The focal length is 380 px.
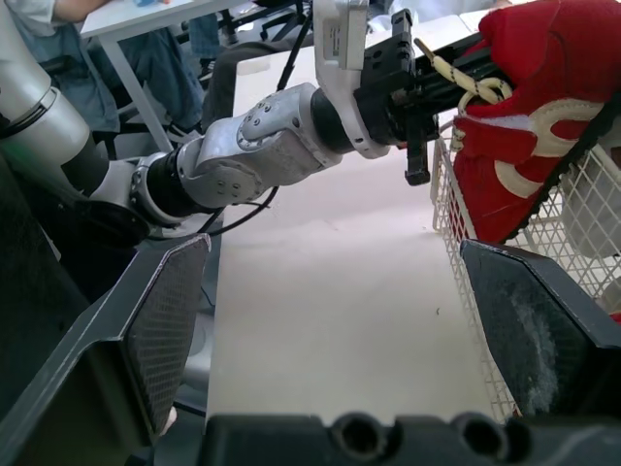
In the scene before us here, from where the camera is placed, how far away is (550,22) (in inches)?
6.39

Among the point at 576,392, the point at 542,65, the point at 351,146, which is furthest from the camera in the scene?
the point at 351,146

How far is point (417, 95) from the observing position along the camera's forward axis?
8.37 inches

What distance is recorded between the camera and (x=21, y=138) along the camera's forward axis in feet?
0.874

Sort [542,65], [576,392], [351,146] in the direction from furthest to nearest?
[351,146]
[542,65]
[576,392]

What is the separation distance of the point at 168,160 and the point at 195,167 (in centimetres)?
4.0

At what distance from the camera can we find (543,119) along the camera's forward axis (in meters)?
0.181

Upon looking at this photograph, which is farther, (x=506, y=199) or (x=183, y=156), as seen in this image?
(x=183, y=156)

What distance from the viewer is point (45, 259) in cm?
27.8

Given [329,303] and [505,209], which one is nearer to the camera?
[505,209]

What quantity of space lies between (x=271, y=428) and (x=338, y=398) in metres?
0.252

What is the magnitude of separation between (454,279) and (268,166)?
0.184 m

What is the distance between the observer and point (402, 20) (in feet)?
0.768

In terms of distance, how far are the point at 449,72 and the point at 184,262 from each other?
17.6 centimetres

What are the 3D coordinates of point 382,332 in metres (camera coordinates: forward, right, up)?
(0.306, 0.056, -0.080)

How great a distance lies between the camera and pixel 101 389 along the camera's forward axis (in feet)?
0.198

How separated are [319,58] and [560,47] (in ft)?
0.367

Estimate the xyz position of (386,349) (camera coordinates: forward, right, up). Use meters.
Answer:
(0.296, 0.058, -0.091)

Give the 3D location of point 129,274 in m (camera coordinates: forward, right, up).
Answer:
(0.071, -0.034, -0.008)

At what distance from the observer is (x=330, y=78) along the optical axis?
0.209m

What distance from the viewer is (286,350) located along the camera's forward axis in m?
0.312

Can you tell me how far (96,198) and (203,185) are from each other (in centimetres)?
9.6

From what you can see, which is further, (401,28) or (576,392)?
(401,28)
